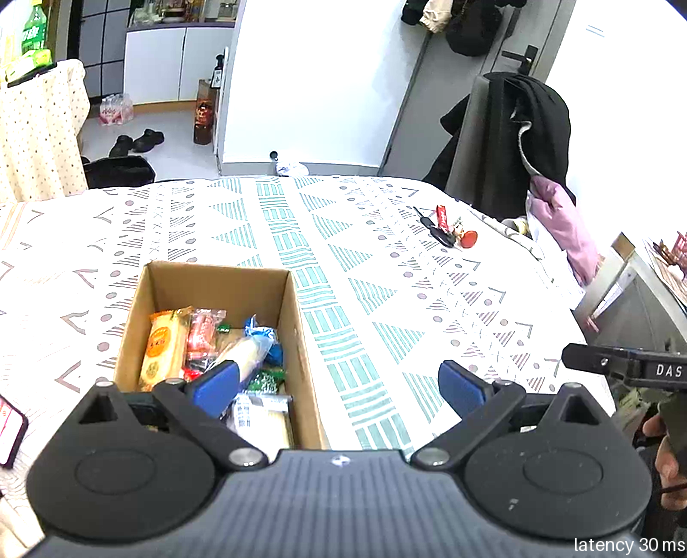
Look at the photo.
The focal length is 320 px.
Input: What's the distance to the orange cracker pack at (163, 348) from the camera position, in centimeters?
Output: 24.7
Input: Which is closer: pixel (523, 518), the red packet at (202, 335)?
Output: pixel (523, 518)
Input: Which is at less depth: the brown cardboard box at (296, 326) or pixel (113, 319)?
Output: brown cardboard box at (296, 326)
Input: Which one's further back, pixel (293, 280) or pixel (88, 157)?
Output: pixel (88, 157)
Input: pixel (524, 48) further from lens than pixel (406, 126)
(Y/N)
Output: N
